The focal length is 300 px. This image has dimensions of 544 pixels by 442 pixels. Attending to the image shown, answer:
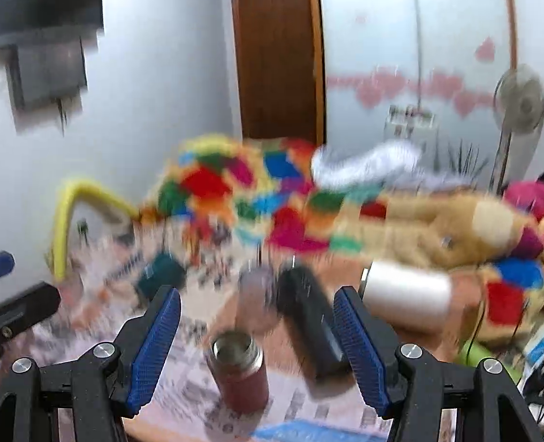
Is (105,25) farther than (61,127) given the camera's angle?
Yes

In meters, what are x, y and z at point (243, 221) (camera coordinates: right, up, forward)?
(-0.088, -0.003, 0.902)

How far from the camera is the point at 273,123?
2956mm

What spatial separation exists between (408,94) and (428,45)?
0.42m

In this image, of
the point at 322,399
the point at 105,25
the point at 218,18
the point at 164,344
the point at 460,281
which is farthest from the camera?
the point at 218,18

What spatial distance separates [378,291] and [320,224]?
466 millimetres

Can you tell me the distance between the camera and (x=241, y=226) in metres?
0.87

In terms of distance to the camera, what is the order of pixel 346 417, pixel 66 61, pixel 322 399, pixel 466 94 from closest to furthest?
pixel 346 417, pixel 322 399, pixel 66 61, pixel 466 94

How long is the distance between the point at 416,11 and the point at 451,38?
12.28 inches

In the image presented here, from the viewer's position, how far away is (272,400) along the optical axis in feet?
1.10

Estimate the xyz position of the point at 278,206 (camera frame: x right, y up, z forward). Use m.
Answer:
(0.021, 0.047, 0.938)

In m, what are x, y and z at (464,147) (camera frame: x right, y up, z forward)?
(1.452, 0.543, 1.851)

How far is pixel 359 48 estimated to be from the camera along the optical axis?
1.82m

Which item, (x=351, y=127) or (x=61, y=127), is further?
(x=351, y=127)

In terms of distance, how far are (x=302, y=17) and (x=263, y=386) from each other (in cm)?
291.9

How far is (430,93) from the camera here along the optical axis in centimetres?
179.2

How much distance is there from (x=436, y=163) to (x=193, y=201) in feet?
6.21

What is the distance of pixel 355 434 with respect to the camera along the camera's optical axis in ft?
0.93

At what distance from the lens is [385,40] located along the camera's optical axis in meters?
1.73

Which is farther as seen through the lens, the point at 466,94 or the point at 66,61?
the point at 466,94

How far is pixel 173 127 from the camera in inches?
81.76

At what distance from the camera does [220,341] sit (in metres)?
0.29

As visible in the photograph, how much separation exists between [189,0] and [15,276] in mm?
2366
